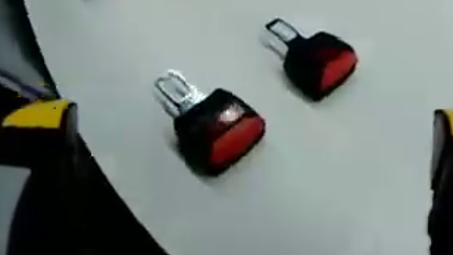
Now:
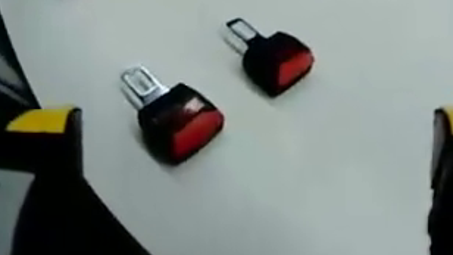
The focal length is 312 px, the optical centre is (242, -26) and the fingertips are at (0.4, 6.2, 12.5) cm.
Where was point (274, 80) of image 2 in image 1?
[317, 83]
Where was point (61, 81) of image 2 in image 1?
[93, 88]
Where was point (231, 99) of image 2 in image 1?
[273, 104]
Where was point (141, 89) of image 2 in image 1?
[177, 95]
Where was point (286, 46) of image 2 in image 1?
[328, 46]
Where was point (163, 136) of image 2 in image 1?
[201, 145]
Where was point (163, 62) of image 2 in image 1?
[201, 67]
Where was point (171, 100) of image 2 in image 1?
[209, 107]
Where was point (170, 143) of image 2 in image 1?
[209, 152]
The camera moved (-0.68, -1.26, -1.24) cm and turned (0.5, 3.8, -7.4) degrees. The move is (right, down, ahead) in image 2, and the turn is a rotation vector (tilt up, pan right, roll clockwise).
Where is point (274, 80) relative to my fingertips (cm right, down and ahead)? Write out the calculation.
Match in image 1: (317, 83)
Lens distortion: too large to triangulate
Depth by eye: about 25.3 cm
Right of the camera: about 2.7 cm
Down from the camera: about 9.0 cm
From the fingertips = (right, down, depth) - fingertips = (2.7, 9.0, 25.3) - (0.4, 6.2, 12.5) = (2.3, 2.8, 12.8) cm
Between the fingers? no
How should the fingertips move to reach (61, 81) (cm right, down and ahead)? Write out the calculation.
Match in image 1: (93, 88)
Lens distortion: too large to triangulate
Depth by eye: about 22.9 cm
Right of the camera: about -16.0 cm
Down from the camera: about 9.5 cm
From the fingertips = (right, down, depth) - fingertips = (-16.0, 9.5, 22.9) - (0.4, 6.2, 12.5) = (-16.4, 3.3, 10.4) cm
Between the fingers? no
